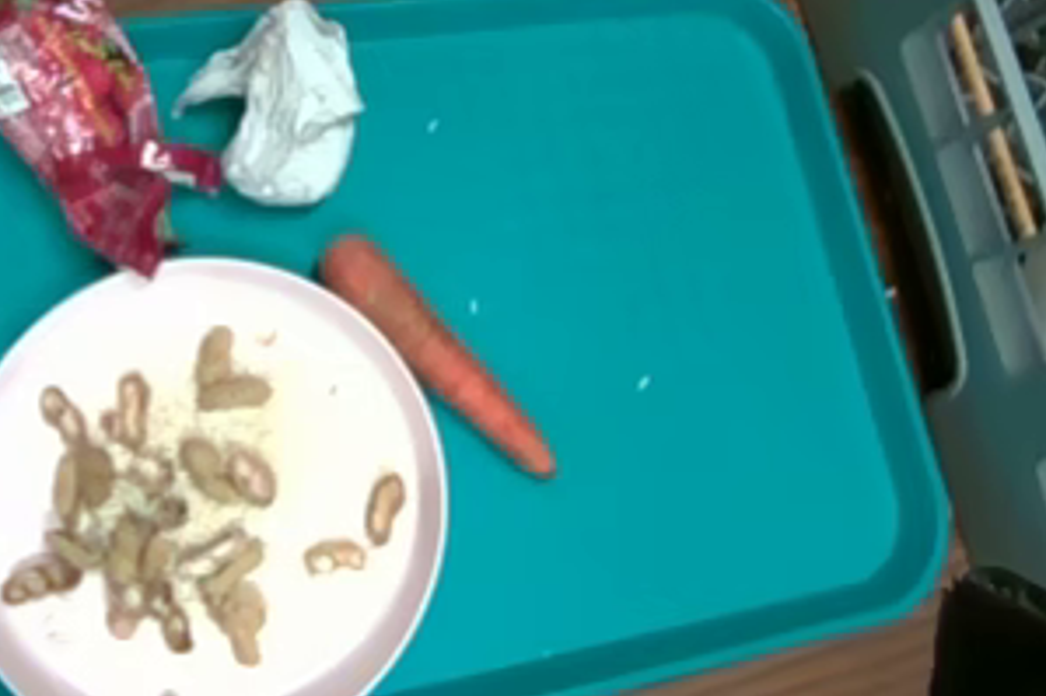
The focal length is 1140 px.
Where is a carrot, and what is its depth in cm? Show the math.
Position in the image: (362, 274)
Opposite edges: (331, 245), (554, 468)
Size in the image = √((554 − 331)² + (468 − 245)²) = 315 px
True size ≈ 12.9 cm
Depth = focal length × true size / size in the image = 1140 × 12.9 / 315 = 46.7 cm
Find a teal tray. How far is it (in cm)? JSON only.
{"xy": [599, 187], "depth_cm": 52.0}
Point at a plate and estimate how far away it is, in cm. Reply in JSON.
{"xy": [344, 428], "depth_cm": 45.8}
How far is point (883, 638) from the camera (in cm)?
48.6
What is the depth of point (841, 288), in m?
0.526
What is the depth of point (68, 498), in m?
0.428
